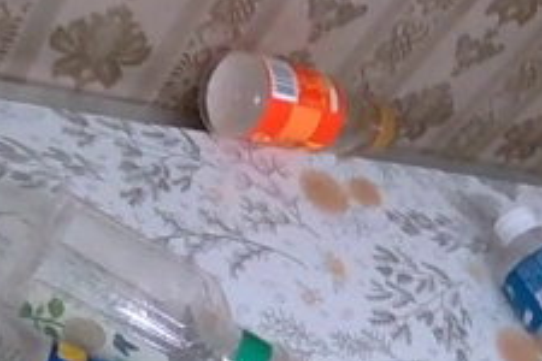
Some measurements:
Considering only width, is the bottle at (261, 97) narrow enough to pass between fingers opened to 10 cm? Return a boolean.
true
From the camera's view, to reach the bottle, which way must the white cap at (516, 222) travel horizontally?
left
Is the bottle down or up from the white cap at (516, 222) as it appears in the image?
up
